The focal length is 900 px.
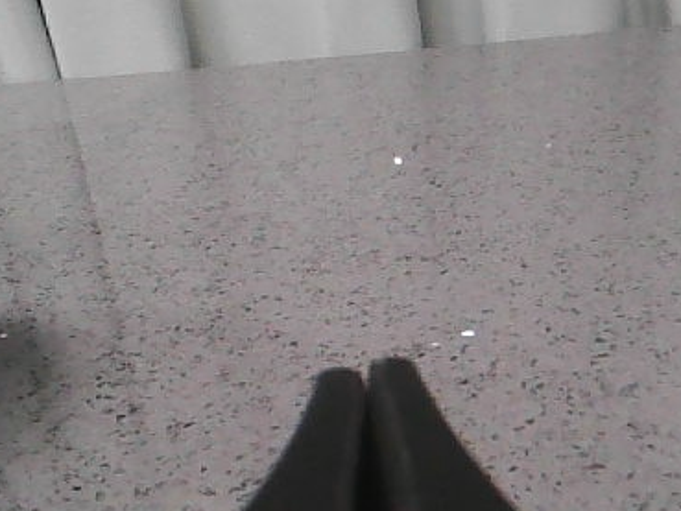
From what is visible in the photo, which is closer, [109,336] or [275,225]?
[109,336]

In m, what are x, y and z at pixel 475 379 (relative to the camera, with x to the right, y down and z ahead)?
(0.041, 0.037, 0.277)

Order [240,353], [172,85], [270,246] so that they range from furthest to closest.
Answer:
[172,85] > [270,246] > [240,353]

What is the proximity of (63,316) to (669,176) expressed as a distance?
0.256 m

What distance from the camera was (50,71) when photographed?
0.666 m

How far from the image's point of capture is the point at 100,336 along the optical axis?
1.075 feet

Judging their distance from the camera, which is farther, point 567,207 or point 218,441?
point 567,207

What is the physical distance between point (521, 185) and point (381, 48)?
0.263 m

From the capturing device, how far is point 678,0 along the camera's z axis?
1.961 ft

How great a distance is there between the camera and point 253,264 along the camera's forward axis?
1.188ft

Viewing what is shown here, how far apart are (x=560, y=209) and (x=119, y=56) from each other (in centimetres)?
39.6

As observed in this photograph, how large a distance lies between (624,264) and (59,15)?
0.470 m

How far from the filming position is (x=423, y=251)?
0.353m

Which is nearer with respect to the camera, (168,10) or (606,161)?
(606,161)

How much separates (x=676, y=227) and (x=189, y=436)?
19.9 cm

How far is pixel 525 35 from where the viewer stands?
2.015 ft

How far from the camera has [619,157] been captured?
412 mm

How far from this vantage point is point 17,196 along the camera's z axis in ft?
1.520

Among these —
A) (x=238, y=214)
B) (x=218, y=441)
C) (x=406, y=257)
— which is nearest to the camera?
(x=218, y=441)

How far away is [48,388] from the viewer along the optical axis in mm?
303

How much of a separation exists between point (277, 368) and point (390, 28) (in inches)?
15.13

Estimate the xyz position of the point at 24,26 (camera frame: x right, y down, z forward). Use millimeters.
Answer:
(-227, -165, 649)

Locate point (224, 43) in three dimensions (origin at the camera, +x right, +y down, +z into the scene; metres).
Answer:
(-0.085, -0.155, 0.653)
